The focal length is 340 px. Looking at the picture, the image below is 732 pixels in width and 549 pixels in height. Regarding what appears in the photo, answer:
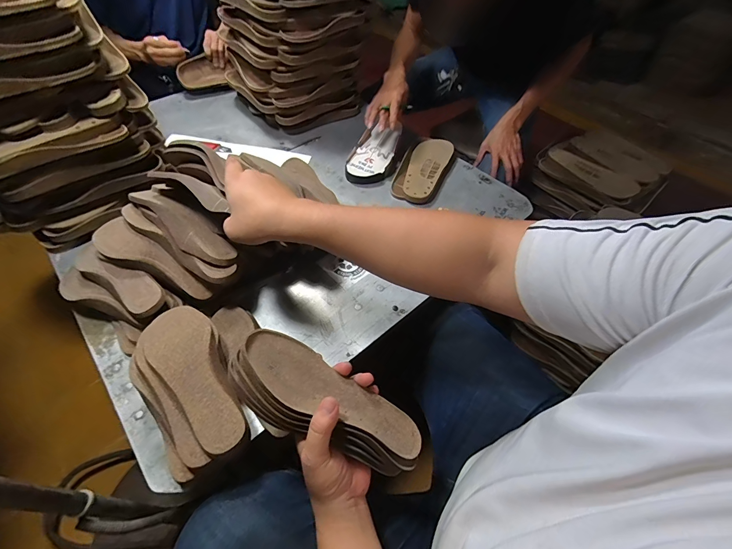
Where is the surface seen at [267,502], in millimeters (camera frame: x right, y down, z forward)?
(-118, 273, 407)

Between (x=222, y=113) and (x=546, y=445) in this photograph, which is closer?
(x=546, y=445)

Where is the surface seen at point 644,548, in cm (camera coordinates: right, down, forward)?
(14.6, 14.4, 17.9)

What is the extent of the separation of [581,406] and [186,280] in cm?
56.5

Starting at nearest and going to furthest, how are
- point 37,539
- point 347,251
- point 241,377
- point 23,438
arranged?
1. point 241,377
2. point 347,251
3. point 37,539
4. point 23,438

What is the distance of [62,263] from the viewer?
0.68 m

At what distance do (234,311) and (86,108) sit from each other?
453 mm

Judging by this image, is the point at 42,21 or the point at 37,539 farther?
the point at 37,539

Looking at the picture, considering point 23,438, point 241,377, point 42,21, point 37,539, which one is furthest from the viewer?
point 23,438

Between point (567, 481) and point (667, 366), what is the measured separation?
4.02 inches

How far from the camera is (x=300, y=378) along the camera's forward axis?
407mm

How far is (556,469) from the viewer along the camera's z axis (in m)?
0.26

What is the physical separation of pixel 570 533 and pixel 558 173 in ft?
3.18

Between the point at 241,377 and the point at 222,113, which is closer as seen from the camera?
the point at 241,377

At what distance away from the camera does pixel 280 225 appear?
1.426ft

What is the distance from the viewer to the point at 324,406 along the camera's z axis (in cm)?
36.4

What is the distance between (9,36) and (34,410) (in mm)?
908

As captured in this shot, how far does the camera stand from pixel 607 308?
0.874 ft

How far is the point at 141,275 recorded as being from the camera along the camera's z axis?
1.831ft

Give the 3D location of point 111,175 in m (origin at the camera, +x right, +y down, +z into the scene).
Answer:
(-0.495, -0.193, 0.659)

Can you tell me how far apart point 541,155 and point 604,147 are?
19.4 centimetres

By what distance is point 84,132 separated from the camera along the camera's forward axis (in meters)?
0.61

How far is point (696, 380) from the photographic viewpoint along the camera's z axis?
198mm
